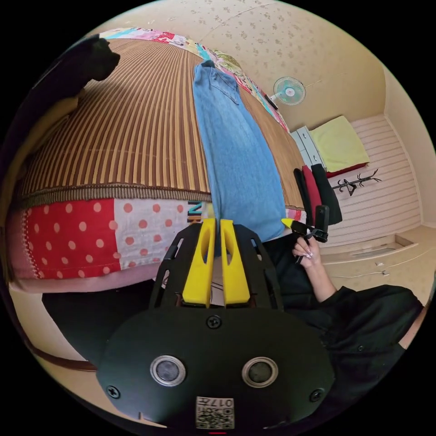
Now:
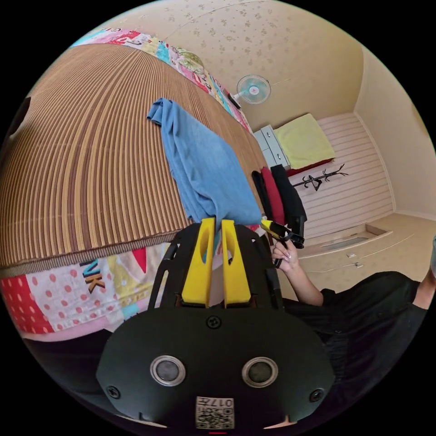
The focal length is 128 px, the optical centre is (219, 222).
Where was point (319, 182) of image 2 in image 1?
[354, 187]
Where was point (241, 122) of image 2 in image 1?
[280, 122]
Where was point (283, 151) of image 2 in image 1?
[319, 153]
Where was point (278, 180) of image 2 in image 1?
[317, 178]
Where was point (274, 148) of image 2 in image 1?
[310, 149]
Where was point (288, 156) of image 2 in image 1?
[324, 159]
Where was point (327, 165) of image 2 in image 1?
[361, 170]
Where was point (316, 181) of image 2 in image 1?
[351, 186]
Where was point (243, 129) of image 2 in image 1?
[282, 129]
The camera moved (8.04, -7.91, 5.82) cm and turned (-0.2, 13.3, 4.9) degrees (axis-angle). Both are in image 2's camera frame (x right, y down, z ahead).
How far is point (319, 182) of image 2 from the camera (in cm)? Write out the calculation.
In image 1: (354, 187)
Lens distortion: too large to triangulate
Depth by eye ≈ 202.2 cm
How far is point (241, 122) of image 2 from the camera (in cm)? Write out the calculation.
In image 1: (280, 122)
Lens distortion: too large to triangulate
Depth by eye ≈ 113.8 cm
